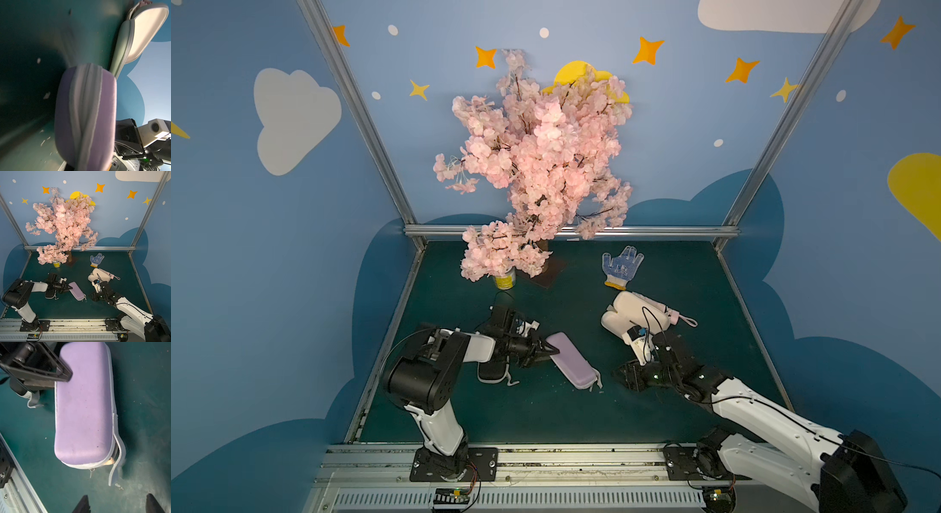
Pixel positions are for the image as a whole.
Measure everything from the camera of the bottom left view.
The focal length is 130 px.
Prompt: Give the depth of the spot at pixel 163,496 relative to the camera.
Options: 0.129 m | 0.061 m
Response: 0.129 m

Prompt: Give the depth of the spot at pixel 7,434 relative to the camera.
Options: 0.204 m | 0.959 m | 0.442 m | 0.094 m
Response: 0.442 m

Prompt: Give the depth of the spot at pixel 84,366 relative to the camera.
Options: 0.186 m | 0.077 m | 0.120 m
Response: 0.186 m

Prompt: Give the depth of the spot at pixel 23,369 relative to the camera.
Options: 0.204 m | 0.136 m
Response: 0.204 m

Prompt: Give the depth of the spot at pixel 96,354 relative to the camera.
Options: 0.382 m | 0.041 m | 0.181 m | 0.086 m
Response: 0.181 m

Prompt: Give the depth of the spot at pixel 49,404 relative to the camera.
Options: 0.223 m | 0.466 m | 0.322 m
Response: 0.322 m

